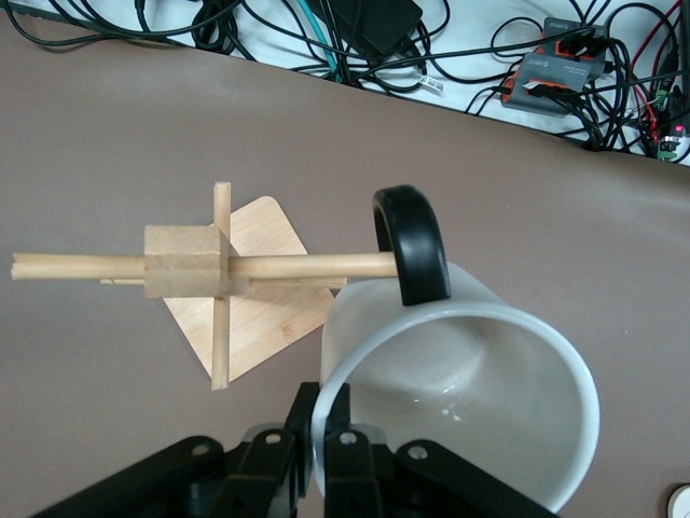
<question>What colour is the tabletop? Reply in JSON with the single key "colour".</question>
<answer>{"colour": "brown"}</answer>
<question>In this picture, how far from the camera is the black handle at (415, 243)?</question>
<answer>~0.130 m.</answer>
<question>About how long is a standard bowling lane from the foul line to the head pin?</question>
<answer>It is about 18 metres, or 60 feet, long.</answer>
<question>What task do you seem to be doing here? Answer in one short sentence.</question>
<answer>I seem to be hanging a mug on a wooden rack or taking it off.</answer>
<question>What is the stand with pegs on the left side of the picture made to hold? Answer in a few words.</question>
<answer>Mugs or cups</answer>
